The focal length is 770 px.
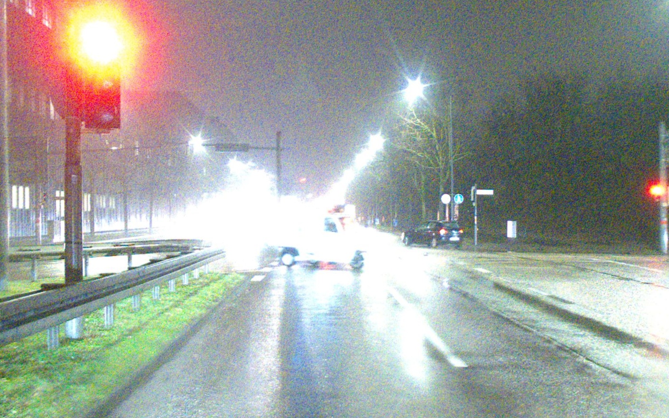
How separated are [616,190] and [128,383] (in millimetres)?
53339

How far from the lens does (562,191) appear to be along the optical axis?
63.9 meters

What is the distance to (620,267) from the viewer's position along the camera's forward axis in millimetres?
22470

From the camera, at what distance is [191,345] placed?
9295mm

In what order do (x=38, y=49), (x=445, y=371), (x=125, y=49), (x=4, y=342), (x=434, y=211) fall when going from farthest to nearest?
(x=38, y=49) > (x=434, y=211) > (x=125, y=49) > (x=445, y=371) > (x=4, y=342)

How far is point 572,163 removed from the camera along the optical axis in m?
64.0

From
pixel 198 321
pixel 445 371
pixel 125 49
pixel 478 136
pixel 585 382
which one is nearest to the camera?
pixel 585 382

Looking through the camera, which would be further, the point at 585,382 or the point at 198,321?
the point at 198,321

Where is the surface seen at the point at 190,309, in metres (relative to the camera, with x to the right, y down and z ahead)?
(-2.13, 1.42, 11.41)

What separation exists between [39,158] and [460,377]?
42.1m

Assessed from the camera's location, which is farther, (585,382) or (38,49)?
(38,49)

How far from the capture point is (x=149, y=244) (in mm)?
18774

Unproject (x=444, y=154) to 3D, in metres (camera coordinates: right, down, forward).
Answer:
(8.56, -4.07, 59.72)

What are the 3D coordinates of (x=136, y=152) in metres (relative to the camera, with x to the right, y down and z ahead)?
(-11.61, -3.14, 45.40)

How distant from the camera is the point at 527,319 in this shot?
12202 mm

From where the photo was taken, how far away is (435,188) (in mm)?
53079

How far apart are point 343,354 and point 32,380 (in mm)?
3869

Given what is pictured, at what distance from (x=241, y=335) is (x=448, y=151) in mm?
48789

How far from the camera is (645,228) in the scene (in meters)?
48.6

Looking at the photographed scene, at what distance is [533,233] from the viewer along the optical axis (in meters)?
57.0

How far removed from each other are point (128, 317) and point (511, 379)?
16.7 feet

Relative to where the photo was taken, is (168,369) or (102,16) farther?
(102,16)

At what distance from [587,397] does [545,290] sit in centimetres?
991
